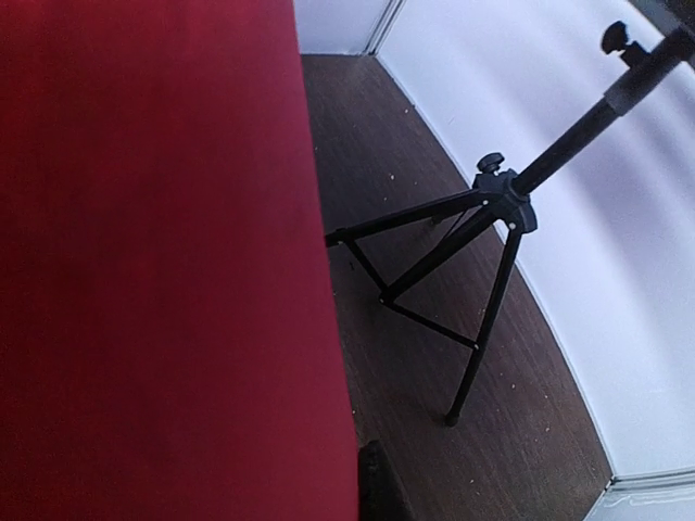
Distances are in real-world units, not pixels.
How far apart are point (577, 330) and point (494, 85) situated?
19.61 inches

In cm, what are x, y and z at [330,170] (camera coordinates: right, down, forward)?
(-3.6, -14.2, 59.0)

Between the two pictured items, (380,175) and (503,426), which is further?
(380,175)

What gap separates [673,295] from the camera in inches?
17.24

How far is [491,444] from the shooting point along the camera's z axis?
1.566 feet

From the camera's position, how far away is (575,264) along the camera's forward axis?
587 millimetres

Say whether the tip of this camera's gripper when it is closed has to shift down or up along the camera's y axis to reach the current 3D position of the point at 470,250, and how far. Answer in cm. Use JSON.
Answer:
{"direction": "up", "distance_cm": 6.8}

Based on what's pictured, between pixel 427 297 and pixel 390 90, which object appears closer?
pixel 427 297

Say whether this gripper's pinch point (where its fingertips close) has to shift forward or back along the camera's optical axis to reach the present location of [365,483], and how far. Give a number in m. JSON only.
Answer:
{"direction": "back", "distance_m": 0.023}

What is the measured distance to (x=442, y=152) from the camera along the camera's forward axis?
0.73 m

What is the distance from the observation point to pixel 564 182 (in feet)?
1.87

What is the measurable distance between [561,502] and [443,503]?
0.27 meters

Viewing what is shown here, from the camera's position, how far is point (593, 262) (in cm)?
55.5

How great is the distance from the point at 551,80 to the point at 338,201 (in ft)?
1.42

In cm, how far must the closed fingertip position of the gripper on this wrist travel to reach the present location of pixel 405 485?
40.0

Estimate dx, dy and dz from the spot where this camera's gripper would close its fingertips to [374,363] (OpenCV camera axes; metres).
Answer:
(0.026, 0.083, 0.379)

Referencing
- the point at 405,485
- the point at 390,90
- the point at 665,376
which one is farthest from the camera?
the point at 390,90

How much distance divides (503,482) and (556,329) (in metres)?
0.32

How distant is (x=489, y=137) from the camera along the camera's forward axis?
672 millimetres

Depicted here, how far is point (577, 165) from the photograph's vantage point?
1.768ft

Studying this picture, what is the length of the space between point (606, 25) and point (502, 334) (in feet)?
1.81

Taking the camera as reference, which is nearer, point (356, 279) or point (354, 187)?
point (356, 279)

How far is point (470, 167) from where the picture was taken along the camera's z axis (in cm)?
72.8

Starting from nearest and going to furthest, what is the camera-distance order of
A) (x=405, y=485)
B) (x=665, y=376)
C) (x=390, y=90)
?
(x=405, y=485)
(x=665, y=376)
(x=390, y=90)

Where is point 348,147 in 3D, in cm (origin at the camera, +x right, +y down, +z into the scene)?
(-0.9, -19.5, 63.1)

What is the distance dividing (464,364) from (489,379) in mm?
53

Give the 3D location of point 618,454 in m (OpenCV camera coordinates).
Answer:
(0.551, 0.408, 0.551)
